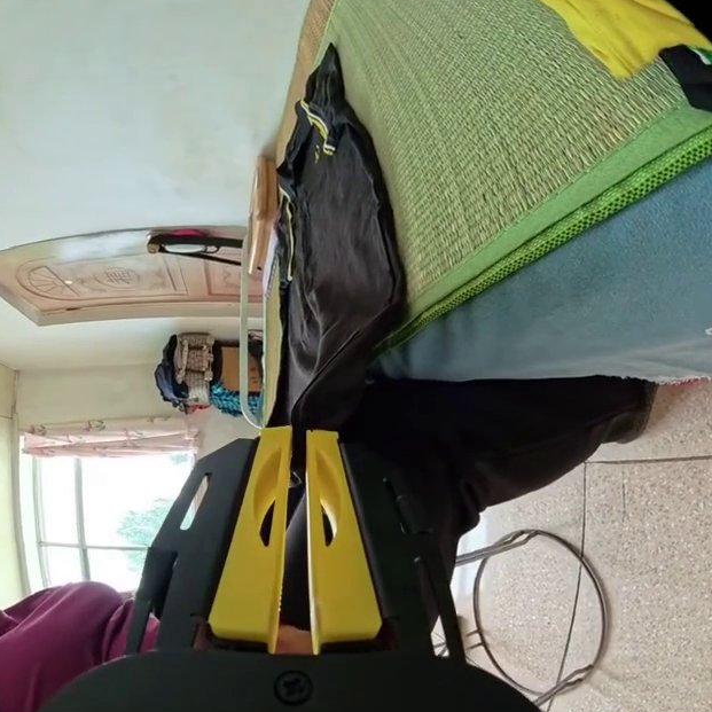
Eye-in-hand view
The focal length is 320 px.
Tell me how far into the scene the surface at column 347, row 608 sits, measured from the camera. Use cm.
5.3 cm, roughly.

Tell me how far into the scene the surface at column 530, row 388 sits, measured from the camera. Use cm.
29.4 cm, roughly.

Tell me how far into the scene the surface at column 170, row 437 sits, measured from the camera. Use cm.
269.1 cm, roughly.

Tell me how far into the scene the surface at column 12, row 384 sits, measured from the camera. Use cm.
206.8 cm, roughly.

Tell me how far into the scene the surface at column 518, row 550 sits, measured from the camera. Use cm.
66.6 cm, roughly.

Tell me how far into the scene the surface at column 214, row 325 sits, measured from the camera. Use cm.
238.9 cm, roughly.

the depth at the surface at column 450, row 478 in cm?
26.0 cm from the camera.

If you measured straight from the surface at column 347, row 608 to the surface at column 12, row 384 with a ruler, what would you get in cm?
Roughly 404.8 cm.

